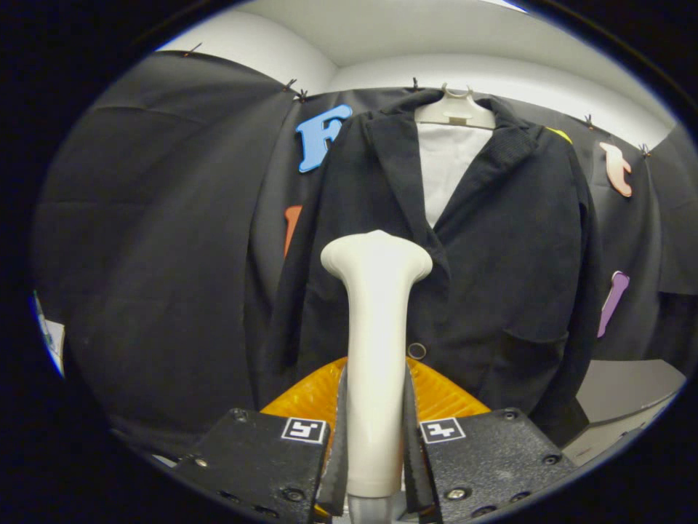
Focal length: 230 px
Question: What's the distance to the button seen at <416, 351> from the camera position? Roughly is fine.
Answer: about 9 inches

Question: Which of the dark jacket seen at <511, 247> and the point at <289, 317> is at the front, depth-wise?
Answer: the dark jacket seen at <511, 247>

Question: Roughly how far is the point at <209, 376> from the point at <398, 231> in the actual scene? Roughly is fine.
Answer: about 39 inches

